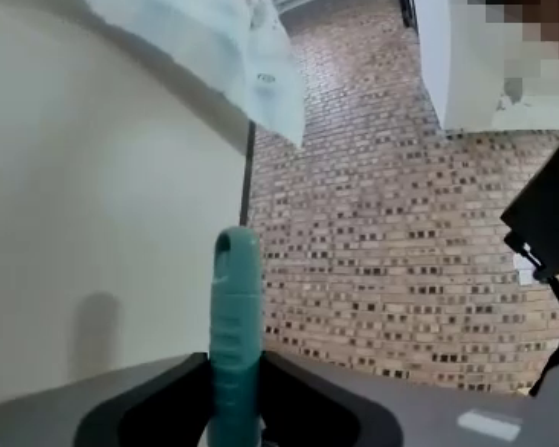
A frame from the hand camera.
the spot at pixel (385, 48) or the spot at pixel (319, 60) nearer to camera spot at pixel (385, 48)
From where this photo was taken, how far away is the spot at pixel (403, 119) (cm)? 179
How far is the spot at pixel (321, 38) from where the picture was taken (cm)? 249
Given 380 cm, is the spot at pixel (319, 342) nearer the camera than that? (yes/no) Yes
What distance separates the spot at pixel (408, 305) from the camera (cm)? 140
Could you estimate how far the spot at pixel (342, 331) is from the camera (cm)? 150
